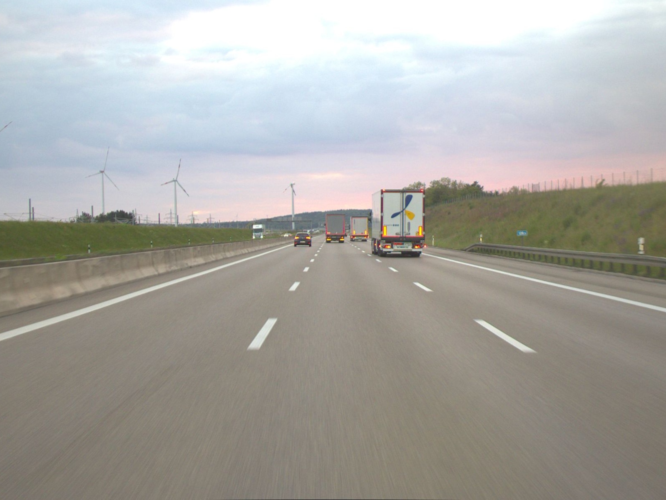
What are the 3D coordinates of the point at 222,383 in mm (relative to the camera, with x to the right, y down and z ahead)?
(-1102, 1316, 14210)

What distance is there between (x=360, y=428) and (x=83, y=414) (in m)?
2.44

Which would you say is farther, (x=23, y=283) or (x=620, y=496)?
(x=23, y=283)

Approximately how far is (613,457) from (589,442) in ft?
2.49

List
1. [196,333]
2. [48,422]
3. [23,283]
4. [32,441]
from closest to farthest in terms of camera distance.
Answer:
[32,441], [48,422], [196,333], [23,283]

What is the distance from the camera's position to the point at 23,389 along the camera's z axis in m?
13.7

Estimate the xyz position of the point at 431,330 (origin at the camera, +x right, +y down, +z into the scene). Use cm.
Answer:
(150, 122, 2168)

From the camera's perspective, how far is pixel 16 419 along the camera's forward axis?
37.6 ft

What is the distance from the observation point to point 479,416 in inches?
461

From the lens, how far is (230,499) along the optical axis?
8.00 m

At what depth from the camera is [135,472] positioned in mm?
8936

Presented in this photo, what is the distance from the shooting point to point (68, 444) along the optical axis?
10.0m

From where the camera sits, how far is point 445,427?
1092cm

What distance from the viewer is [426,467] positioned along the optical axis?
29.9 ft

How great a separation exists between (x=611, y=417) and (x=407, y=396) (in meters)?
2.17

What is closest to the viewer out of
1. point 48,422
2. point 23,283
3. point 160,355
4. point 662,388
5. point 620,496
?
point 620,496

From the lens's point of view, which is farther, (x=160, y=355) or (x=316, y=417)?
(x=160, y=355)

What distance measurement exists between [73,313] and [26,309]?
853 millimetres

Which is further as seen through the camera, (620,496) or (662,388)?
(662,388)

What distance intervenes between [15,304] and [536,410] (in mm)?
14910

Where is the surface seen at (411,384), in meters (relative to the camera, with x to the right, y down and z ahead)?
(0.77, 1.31, 14.05)

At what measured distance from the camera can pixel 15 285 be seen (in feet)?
84.3

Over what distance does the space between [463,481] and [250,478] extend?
1290 millimetres
